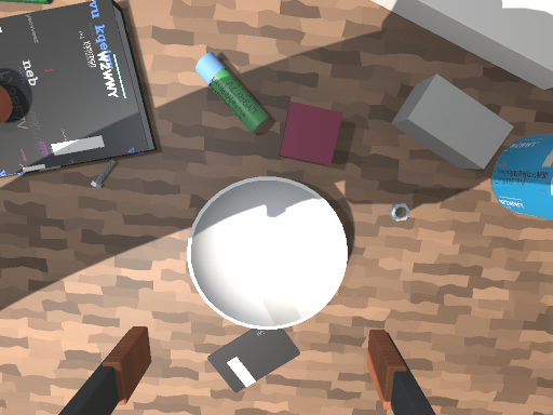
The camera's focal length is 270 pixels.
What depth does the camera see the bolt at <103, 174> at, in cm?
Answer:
It's about 24.6 centimetres away.
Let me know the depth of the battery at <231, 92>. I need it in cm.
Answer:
It's roughly 22.2 centimetres from the lens.
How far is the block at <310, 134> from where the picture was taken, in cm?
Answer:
It's about 20.9 centimetres away.
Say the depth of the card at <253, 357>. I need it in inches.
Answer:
Estimated at 11.3 inches.
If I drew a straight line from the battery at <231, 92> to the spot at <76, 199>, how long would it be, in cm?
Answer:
18.0 centimetres
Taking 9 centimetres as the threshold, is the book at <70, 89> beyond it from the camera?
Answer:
yes
